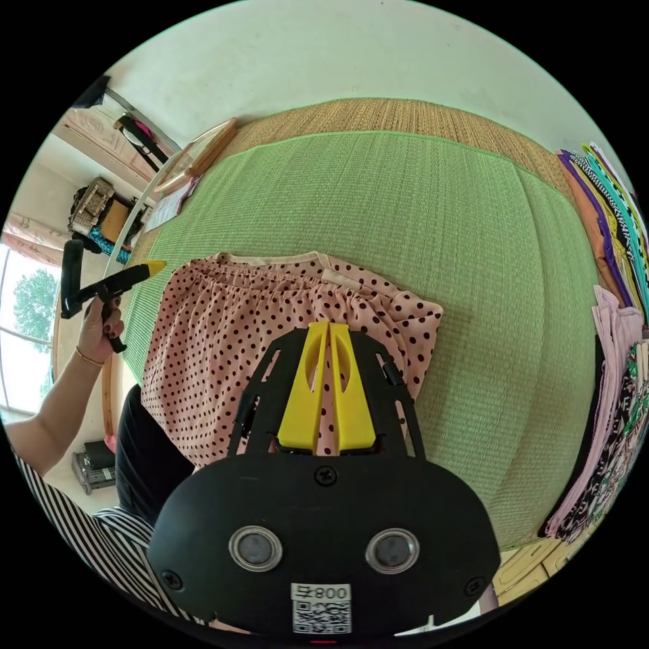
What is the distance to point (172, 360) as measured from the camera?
0.272 m

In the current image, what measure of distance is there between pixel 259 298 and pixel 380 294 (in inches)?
6.16

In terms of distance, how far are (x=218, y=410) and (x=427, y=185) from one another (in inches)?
17.67

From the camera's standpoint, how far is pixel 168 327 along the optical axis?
0.288 meters

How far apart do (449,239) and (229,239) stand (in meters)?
0.360

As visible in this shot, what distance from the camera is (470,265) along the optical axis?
184 mm

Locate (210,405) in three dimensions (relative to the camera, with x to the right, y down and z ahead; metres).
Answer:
(-0.168, 0.109, 0.229)

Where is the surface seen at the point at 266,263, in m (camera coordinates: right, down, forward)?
(-0.091, -0.098, 0.262)

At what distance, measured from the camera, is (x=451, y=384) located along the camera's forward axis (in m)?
0.171

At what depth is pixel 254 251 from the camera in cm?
27.9

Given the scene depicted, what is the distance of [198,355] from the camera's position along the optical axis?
0.258m

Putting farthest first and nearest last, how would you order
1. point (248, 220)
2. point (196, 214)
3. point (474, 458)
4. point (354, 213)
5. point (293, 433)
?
1. point (196, 214)
2. point (248, 220)
3. point (354, 213)
4. point (474, 458)
5. point (293, 433)

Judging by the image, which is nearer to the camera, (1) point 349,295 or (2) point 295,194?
(1) point 349,295

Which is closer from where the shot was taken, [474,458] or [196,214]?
[474,458]

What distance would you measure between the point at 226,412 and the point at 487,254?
0.403 m

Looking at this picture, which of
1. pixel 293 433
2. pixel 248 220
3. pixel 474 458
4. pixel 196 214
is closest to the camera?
pixel 293 433

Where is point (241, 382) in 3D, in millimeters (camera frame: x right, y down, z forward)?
(-111, 68, 226)

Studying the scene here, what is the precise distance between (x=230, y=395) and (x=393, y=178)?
0.400 m

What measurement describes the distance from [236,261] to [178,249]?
254 millimetres

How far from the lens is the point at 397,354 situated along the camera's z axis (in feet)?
0.552

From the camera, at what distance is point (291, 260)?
0.819 feet

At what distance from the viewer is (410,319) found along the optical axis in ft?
0.568
